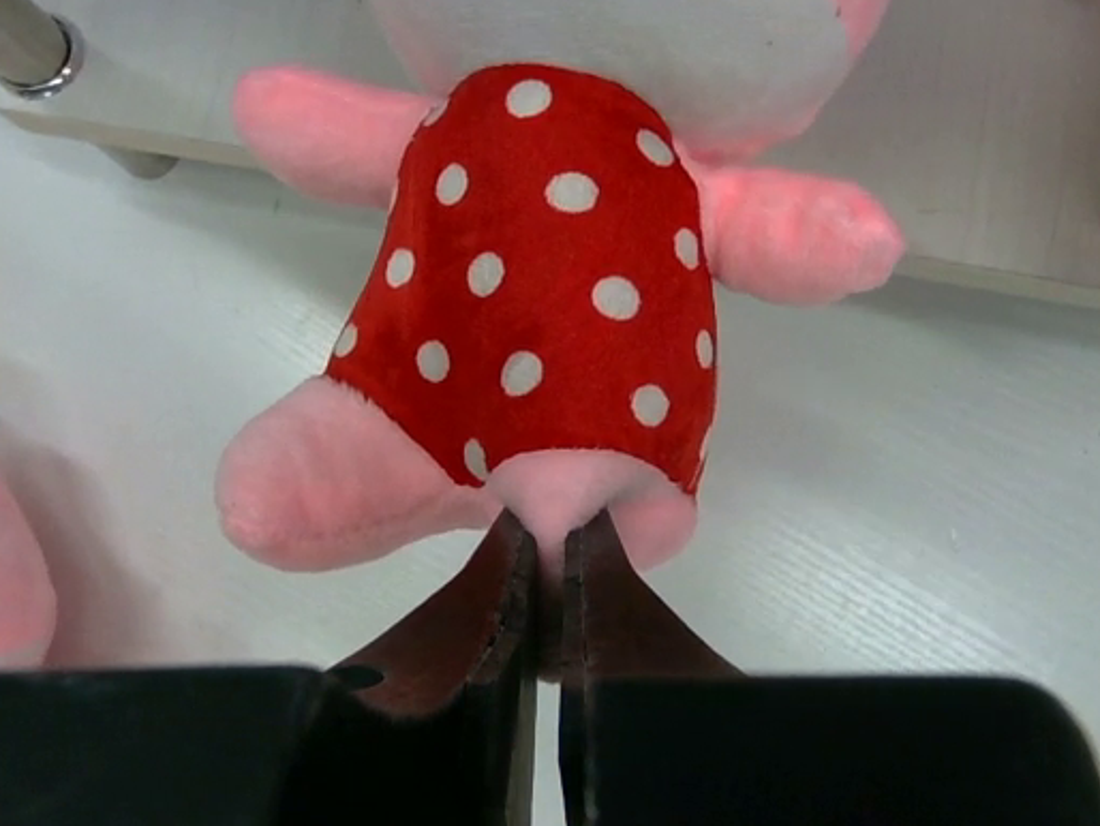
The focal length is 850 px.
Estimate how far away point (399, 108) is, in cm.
15.6
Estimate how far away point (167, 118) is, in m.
0.267
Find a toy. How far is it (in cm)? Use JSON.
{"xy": [610, 46], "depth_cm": 13.7}
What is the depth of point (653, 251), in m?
0.137
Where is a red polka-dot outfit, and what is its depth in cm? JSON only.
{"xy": [533, 313], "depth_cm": 13.2}
